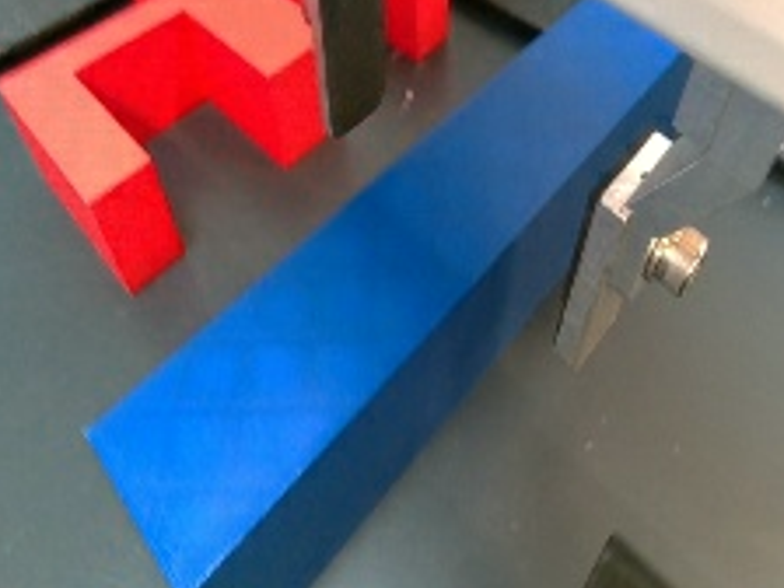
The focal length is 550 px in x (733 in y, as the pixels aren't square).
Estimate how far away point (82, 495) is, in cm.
14.3
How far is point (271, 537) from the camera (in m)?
0.107
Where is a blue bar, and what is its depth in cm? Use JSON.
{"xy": [260, 446], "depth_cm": 10.8}
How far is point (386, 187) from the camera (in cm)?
14.4
